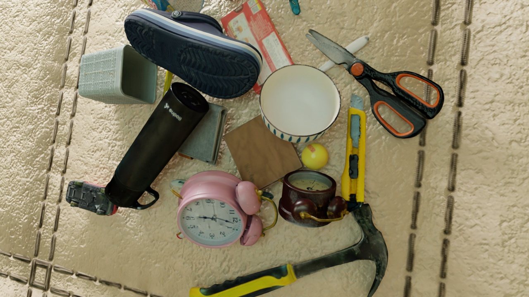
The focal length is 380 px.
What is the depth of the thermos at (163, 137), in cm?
63.2
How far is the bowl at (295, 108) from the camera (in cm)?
56.4
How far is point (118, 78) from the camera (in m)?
0.647
